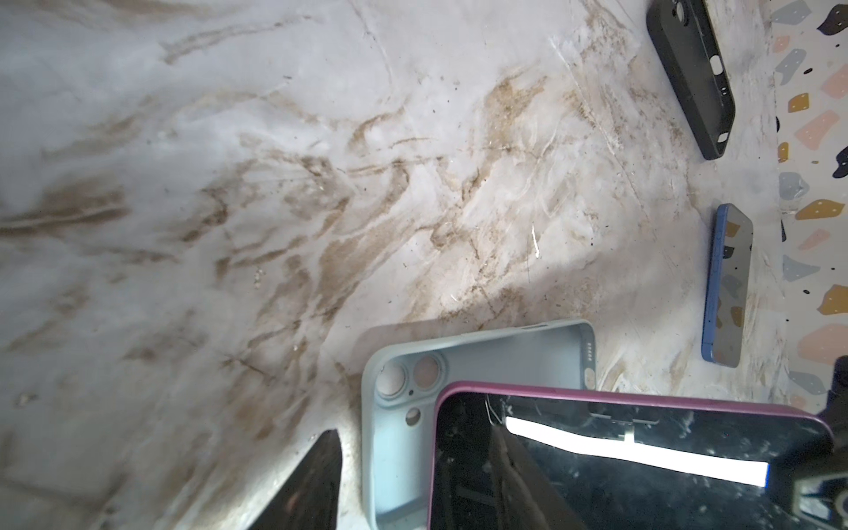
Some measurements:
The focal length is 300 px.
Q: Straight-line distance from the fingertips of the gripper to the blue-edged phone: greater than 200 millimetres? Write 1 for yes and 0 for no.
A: 1
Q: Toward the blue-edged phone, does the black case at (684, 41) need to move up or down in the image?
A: Down
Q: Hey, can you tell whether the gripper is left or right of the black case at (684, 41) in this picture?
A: Left
